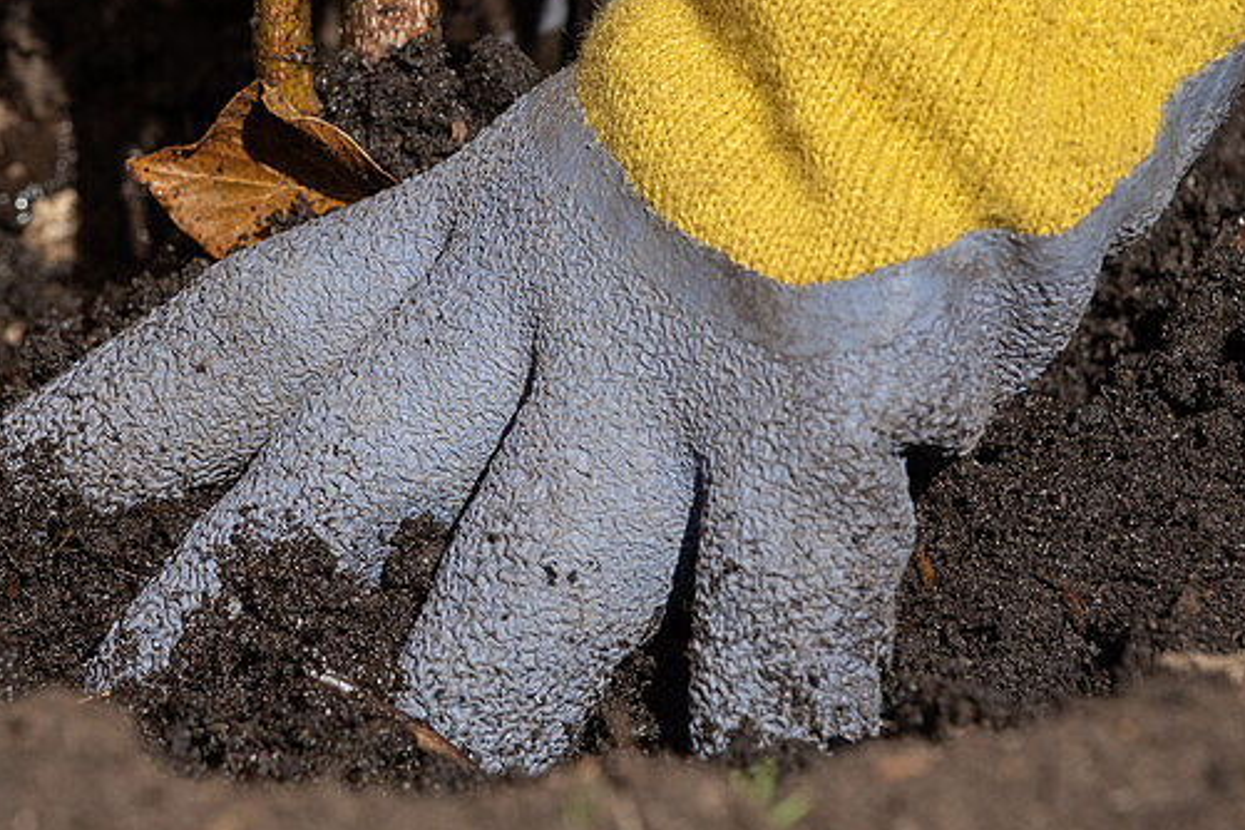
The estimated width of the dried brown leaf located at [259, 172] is 2 centimetres.
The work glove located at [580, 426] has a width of 9 centimetres.
